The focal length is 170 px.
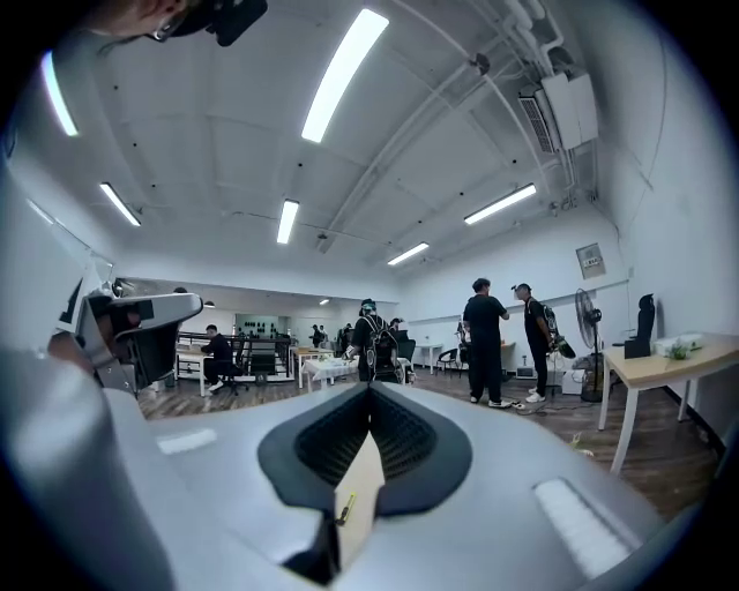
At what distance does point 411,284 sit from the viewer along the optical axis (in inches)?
228.19

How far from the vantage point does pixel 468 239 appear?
153.83 inches

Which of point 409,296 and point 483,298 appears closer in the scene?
point 483,298

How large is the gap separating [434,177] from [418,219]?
115.6 cm

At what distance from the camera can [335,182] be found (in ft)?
8.93

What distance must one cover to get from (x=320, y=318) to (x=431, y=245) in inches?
180.60

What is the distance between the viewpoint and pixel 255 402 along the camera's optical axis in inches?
88.97

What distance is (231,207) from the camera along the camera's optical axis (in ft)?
9.57

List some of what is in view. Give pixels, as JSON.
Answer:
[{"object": "utility knife", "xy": [345, 510]}]

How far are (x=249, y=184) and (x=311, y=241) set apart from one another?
212.5 centimetres

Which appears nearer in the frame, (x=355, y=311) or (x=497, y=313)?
(x=497, y=313)

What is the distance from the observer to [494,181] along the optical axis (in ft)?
7.67

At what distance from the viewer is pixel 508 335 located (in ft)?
10.67

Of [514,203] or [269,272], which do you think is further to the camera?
[269,272]

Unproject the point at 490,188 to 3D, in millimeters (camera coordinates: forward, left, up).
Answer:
(2507, -2190, 1947)

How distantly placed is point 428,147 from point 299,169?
2031 millimetres

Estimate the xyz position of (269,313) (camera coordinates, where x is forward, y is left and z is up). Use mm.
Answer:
(5806, 3641, -654)

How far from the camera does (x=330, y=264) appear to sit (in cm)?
492.8
